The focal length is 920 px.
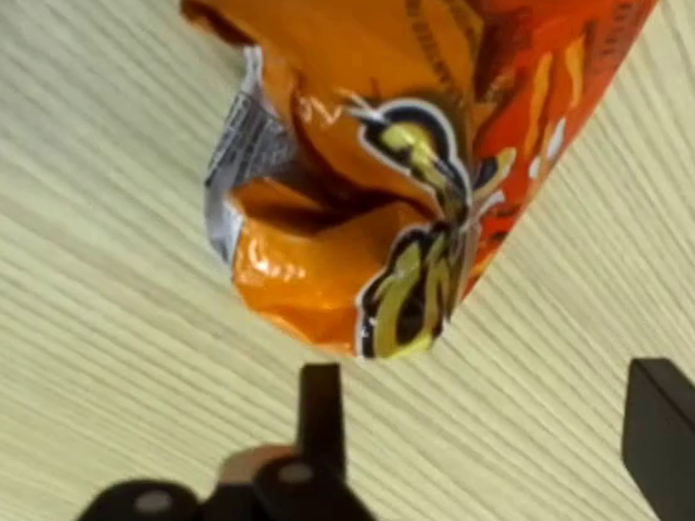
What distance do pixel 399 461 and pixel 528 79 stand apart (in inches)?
7.57

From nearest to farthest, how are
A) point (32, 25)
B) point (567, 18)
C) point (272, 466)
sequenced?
point (272, 466) → point (567, 18) → point (32, 25)

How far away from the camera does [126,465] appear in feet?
1.01

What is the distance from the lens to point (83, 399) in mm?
281

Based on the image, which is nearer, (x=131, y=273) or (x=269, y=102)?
(x=269, y=102)

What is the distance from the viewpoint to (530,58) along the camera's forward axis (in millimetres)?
168

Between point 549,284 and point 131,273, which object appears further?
point 549,284

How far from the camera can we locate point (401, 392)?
0.30 meters

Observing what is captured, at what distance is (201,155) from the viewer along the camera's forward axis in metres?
0.23

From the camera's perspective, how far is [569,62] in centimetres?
17.9

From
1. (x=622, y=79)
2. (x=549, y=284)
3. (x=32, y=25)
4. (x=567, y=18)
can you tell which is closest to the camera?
(x=567, y=18)

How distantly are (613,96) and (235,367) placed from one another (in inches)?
5.29

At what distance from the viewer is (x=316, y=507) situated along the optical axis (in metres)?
0.11

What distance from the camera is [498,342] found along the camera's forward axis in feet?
0.97

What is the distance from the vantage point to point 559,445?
1.120ft

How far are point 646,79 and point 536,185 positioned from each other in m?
0.06

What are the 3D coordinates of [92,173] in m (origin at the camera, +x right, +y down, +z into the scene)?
(-0.063, -0.021, 0.226)

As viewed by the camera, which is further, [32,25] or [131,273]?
[131,273]

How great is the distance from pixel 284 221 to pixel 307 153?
1.5 cm

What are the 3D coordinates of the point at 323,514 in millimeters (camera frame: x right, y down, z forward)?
(-3, 30, 108)

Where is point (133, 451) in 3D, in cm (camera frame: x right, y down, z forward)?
(-7.2, 6.4, 30.2)

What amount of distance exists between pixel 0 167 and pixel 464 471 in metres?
0.20

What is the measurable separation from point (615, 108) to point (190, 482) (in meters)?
0.19
